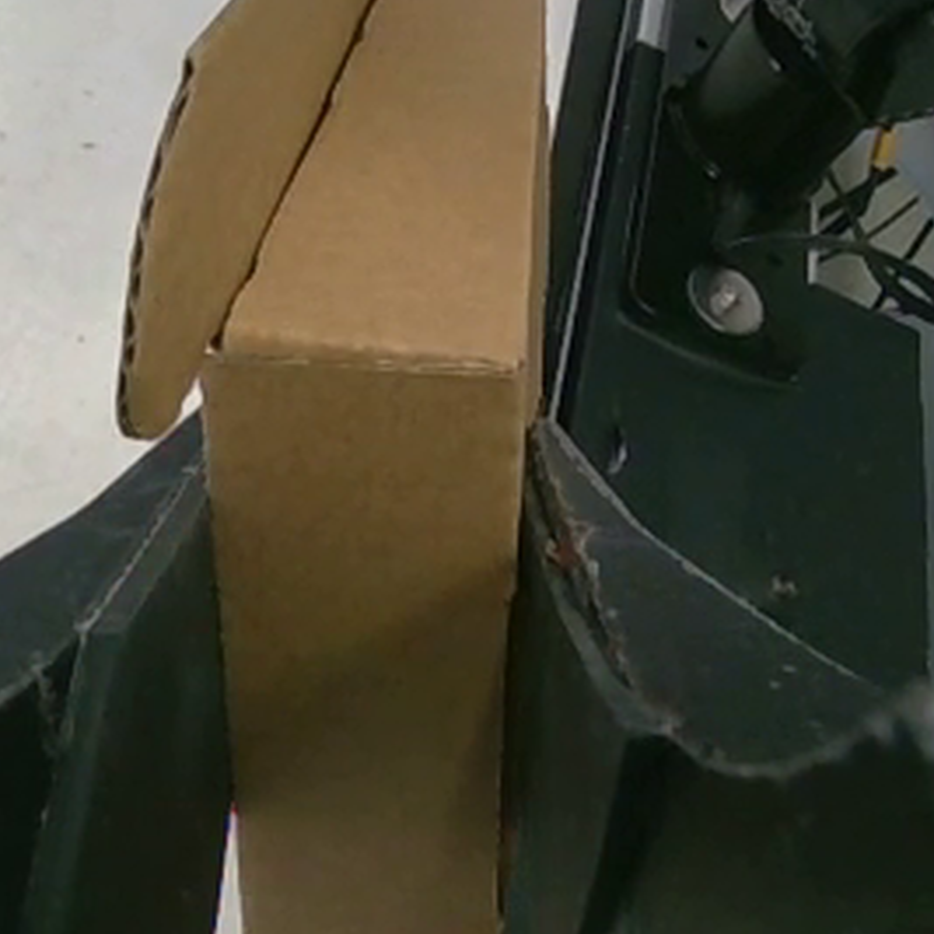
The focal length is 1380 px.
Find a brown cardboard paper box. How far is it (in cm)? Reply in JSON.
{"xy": [337, 267], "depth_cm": 11.5}
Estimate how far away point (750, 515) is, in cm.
43.6
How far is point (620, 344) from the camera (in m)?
0.456
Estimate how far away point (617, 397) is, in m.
0.443
